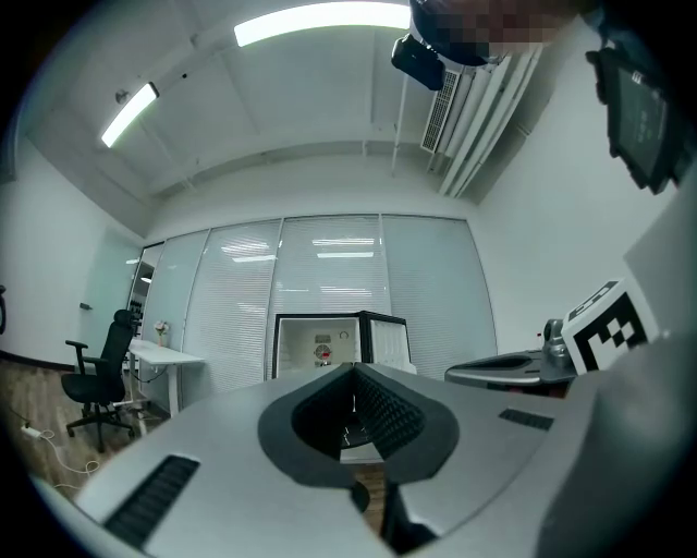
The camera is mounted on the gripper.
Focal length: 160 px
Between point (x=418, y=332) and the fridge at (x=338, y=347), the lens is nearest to the fridge at (x=338, y=347).
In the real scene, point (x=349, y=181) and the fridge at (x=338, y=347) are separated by 1.96 meters, point to point.
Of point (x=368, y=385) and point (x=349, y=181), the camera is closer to point (x=368, y=385).
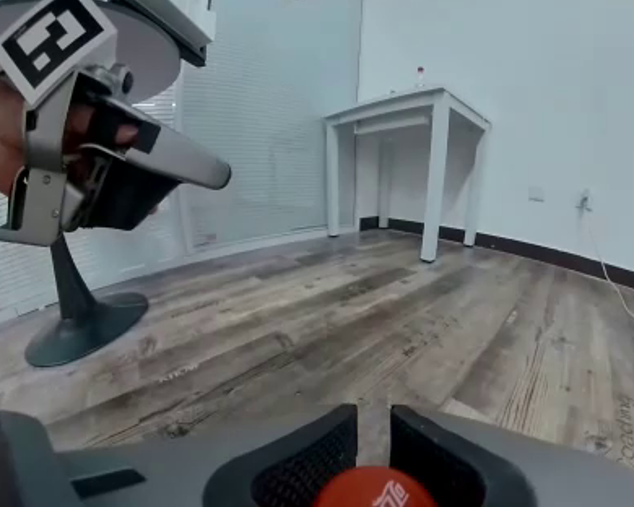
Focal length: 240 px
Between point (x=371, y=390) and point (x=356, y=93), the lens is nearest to point (x=371, y=390).
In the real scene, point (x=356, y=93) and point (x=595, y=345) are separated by 1.87 meters, point to point.
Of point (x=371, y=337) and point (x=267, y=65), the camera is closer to point (x=371, y=337).
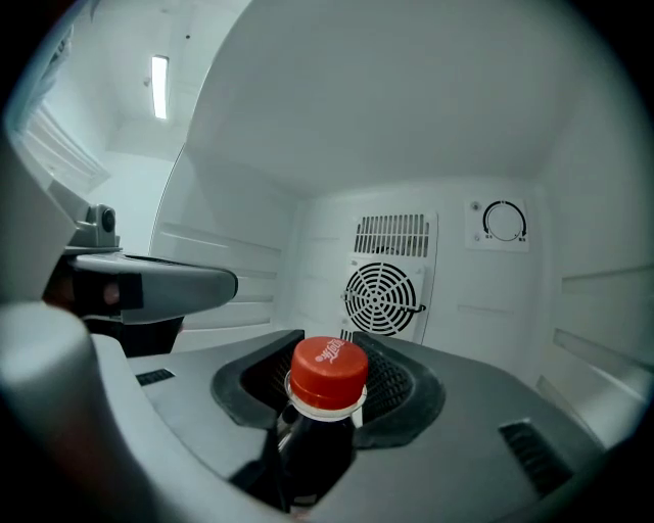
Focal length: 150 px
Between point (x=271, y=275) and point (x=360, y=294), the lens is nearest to point (x=360, y=294).
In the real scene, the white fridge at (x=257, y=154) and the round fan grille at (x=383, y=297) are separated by 0.21 meters, point to point.
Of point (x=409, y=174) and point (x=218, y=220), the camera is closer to point (x=409, y=174).
